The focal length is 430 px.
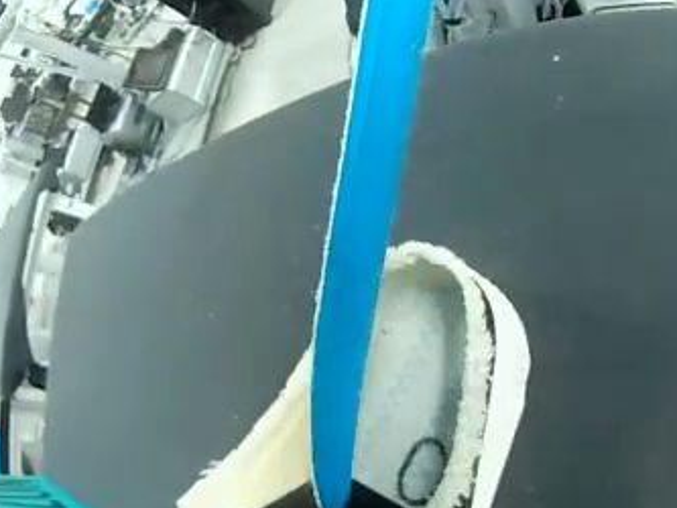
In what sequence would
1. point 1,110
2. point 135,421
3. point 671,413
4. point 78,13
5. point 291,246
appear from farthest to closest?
point 1,110 > point 78,13 > point 135,421 > point 291,246 > point 671,413

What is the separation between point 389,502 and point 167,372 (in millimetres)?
273

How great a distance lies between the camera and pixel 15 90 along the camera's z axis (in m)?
2.576

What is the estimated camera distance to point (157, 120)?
6.839 feet

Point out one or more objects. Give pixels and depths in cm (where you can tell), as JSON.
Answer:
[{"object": "insole", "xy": [371, 220], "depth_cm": 6.9}, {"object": "shoe", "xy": [452, 383]}]

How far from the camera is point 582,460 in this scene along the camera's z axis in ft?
0.447

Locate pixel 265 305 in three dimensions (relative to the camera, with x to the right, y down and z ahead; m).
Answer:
(-0.046, 0.032, 0.266)

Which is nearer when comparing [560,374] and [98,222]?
[560,374]

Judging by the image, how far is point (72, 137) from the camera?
8.608ft

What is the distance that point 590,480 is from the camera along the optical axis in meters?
0.131

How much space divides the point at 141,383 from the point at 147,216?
0.568ft

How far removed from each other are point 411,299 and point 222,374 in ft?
0.545

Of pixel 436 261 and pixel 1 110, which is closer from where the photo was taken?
pixel 436 261

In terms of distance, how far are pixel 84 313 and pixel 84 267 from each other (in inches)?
2.97

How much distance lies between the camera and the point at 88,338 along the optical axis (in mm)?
443

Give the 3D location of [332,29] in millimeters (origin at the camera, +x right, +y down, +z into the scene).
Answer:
(-21, -942, 1613)

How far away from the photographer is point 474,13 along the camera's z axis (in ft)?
2.783

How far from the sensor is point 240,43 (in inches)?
80.50
